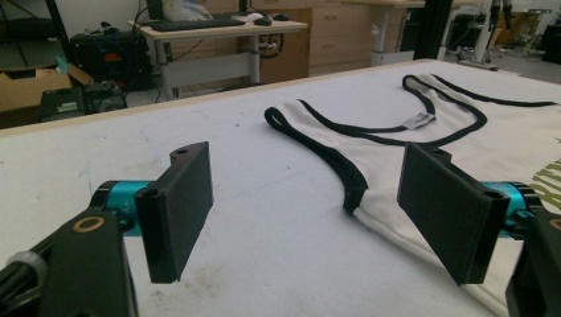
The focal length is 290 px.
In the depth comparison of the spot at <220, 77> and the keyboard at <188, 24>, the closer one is the keyboard at <188, 24>.
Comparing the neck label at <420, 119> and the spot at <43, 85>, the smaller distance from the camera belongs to the neck label at <420, 119>.
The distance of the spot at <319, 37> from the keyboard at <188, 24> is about 117cm.
